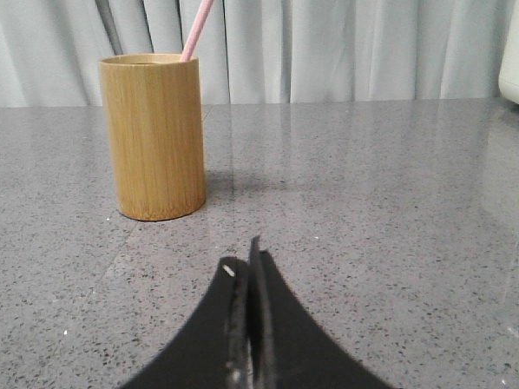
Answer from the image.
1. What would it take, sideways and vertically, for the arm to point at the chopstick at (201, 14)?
1.3 inches left, then 2.7 inches up
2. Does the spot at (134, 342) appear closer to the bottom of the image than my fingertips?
Yes
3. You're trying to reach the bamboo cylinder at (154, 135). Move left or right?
Left
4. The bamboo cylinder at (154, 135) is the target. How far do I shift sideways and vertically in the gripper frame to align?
2.8 inches left, then 0.9 inches down
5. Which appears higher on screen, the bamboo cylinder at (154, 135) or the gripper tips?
The bamboo cylinder at (154, 135)
